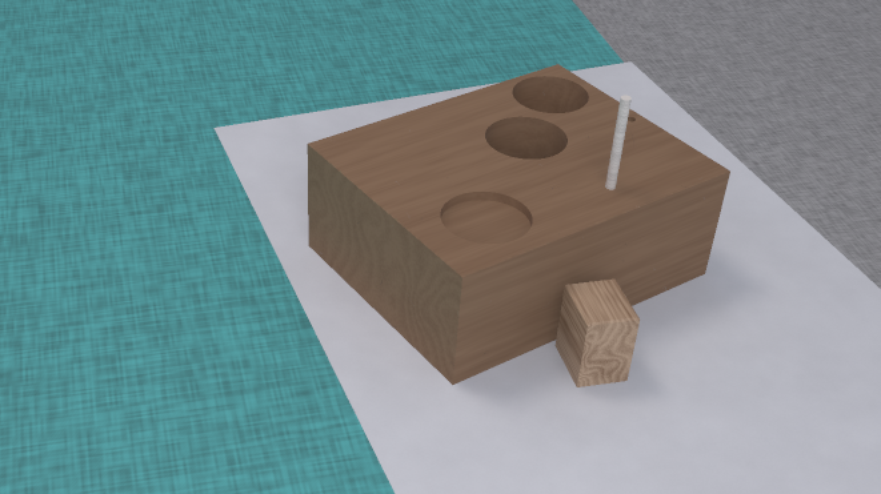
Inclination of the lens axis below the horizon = 36 degrees
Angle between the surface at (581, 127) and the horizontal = 0 degrees
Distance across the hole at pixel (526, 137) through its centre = 4.6 cm
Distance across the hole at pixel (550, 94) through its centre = 4.5 cm
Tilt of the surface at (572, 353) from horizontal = 90 degrees
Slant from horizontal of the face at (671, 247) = 90 degrees
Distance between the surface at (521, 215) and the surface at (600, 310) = 6.7 cm
